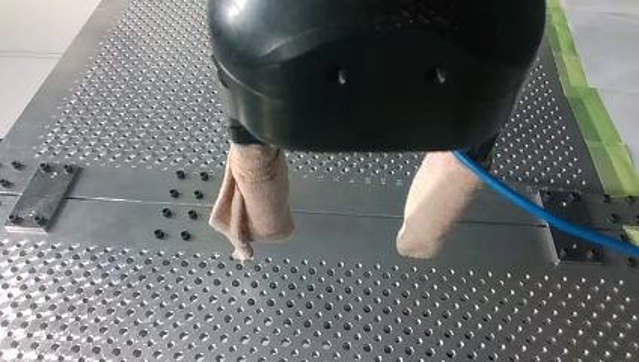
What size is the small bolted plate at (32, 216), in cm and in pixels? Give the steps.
Real span ≈ 9.8 cm
Edges: (23, 231), (62, 164)
Span in pixels = sqrt((62 - 23)^2 + (231 - 164)^2) = 78 px
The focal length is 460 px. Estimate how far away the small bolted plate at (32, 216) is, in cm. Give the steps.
Depth = focal length * real span / span in pixels = 460 * 9.8 / 78 = 57.8 cm
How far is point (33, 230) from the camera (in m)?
0.524
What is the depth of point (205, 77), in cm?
70.6
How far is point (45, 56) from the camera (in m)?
1.813
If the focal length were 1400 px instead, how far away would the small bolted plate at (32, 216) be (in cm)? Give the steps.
Depth = focal length * real span / span in pixels = 1400 * 9.8 / 78 = 175.9 cm
